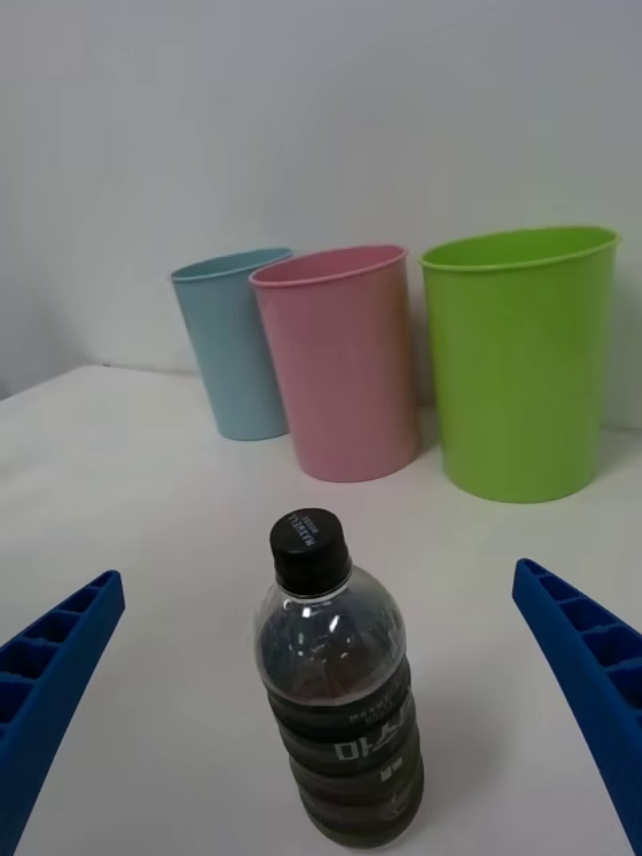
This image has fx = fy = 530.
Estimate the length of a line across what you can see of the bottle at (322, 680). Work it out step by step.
Real size ≈ 6.5 cm
Edges: (266, 688), (409, 668)
Apparent size = √((409 − 266)² + (688 − 668)²) = 144 px
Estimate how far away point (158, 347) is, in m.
1.01
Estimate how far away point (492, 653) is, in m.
0.35
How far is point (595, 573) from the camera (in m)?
0.40
